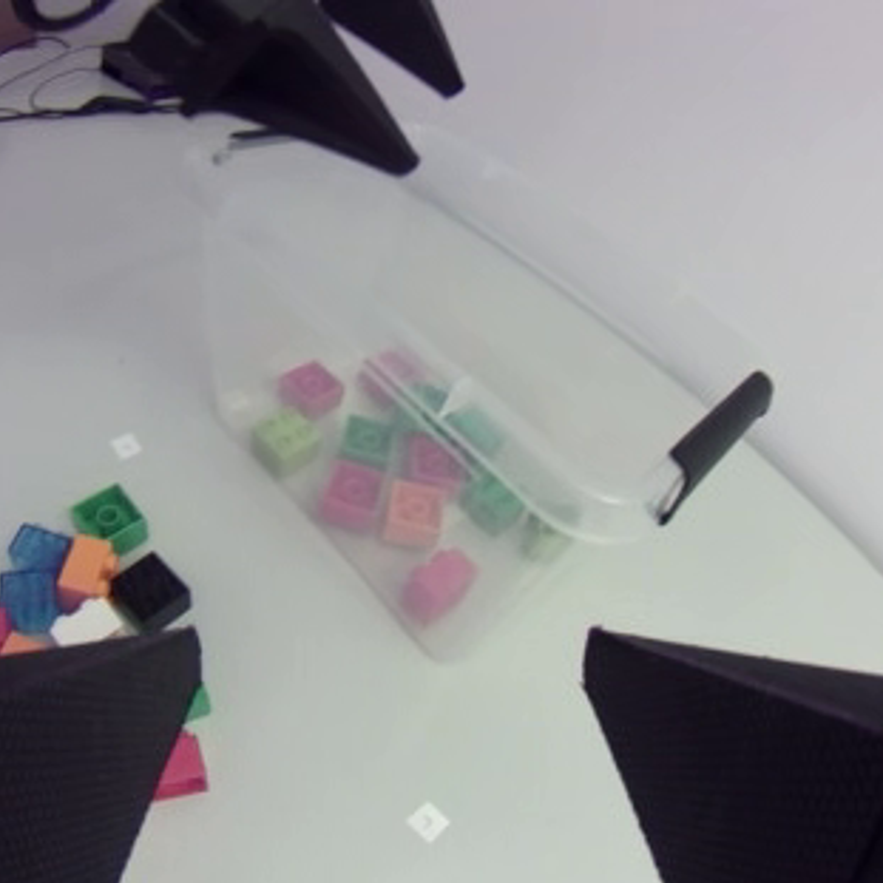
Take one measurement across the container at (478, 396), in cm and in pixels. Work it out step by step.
True span ≈ 23.1 cm
Opposite edges: (273, 476), (569, 215)
Span in pixels = √((569 − 273)² + (476 − 215)²) = 395 px
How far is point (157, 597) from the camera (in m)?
0.301
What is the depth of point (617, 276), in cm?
33.2
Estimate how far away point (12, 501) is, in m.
0.336
